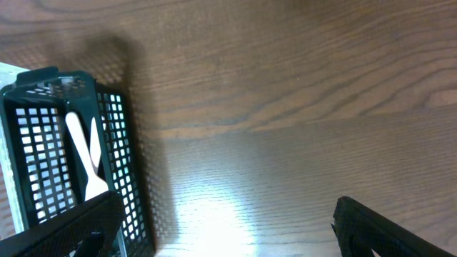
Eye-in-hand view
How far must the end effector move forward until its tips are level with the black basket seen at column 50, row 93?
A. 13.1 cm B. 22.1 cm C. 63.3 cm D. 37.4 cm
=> B
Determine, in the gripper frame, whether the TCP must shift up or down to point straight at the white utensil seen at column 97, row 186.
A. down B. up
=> A
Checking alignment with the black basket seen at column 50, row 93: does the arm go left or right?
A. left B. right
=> A
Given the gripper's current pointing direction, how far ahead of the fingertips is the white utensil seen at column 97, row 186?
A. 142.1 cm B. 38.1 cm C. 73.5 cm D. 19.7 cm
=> D
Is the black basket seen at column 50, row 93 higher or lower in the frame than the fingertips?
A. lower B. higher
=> B
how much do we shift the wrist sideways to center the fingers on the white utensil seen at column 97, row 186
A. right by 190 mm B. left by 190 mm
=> B
